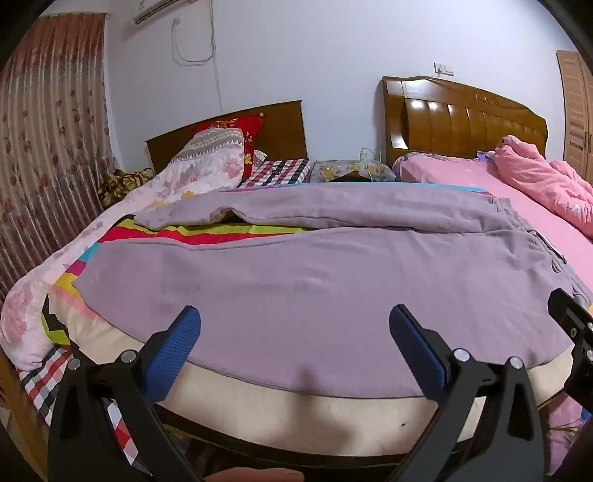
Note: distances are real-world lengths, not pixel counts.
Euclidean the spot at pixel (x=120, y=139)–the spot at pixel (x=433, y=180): 268 cm
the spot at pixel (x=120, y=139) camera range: 168 cm
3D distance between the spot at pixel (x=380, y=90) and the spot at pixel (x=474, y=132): 78 cm
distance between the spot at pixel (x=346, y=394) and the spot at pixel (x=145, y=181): 220 cm
